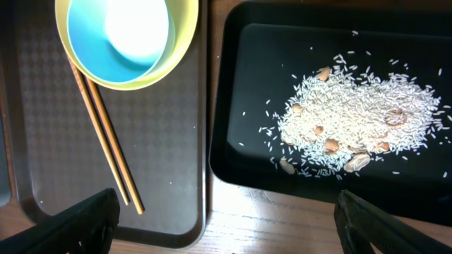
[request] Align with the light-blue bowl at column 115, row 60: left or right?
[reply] Left
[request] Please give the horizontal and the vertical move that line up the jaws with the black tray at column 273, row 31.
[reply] 0.054 m right; 0.061 m up
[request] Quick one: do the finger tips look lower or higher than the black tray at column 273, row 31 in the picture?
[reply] Lower
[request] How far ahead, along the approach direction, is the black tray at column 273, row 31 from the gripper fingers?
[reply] 0.203 m
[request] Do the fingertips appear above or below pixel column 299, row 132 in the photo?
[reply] Below
